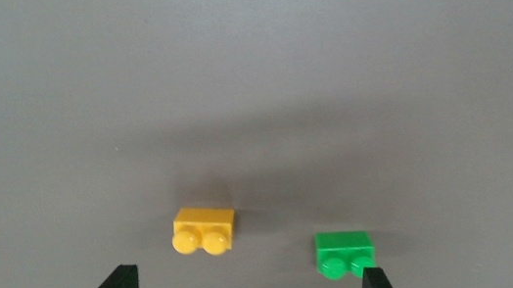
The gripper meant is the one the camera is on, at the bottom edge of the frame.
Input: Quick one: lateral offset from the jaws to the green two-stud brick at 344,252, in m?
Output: 0.085m to the right to line up with the green two-stud brick at 344,252.
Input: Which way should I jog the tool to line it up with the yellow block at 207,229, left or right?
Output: Left, I think.
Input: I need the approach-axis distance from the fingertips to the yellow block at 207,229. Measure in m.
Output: Looks like 0.236m.
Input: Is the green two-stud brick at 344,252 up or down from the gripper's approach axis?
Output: For pointing at the green two-stud brick at 344,252, the required vertical shift in the gripper's own frame is down.
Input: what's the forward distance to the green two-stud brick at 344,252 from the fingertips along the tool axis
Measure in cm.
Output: About 24.9cm.
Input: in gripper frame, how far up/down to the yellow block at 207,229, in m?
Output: For the arm to point straight at the yellow block at 207,229, its up/down shift in gripper coordinates is 0.063m down.
